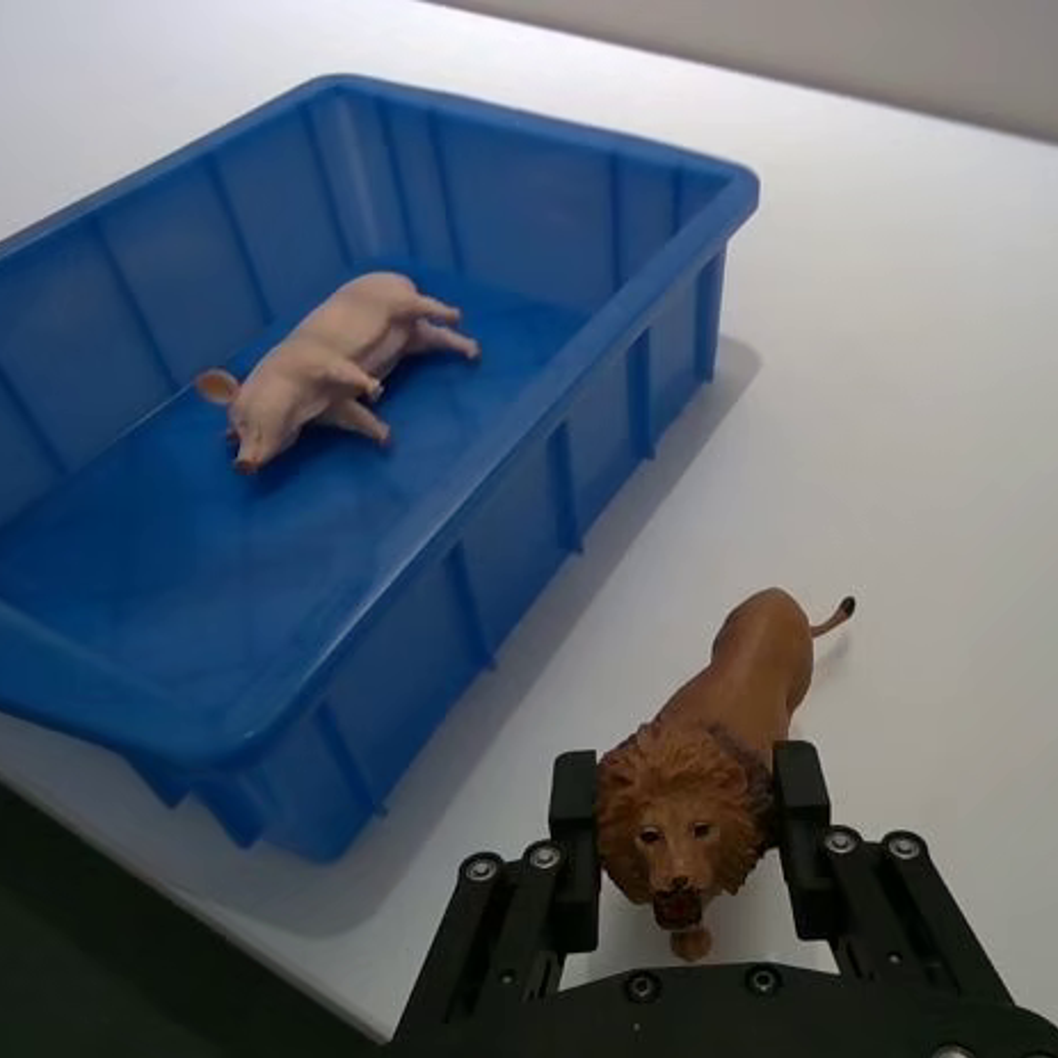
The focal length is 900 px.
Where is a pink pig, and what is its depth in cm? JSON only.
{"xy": [337, 355], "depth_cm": 29.1}
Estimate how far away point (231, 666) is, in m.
0.244
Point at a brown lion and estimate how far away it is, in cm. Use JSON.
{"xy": [688, 782], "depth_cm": 16.2}
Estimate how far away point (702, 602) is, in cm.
26.1
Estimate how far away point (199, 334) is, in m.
0.310
